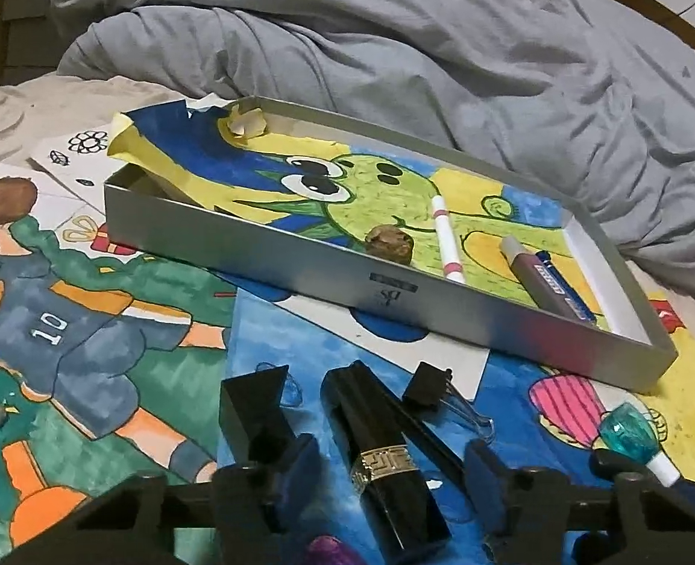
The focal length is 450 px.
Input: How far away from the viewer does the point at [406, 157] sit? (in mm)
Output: approximately 433 mm
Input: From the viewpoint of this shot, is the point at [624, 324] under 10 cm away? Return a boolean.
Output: false
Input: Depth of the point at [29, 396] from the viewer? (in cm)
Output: approximately 14 cm
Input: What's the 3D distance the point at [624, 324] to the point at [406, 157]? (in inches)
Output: approximately 10 in
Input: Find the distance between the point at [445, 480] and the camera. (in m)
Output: approximately 0.16 m
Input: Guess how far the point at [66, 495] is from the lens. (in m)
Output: approximately 0.12 m
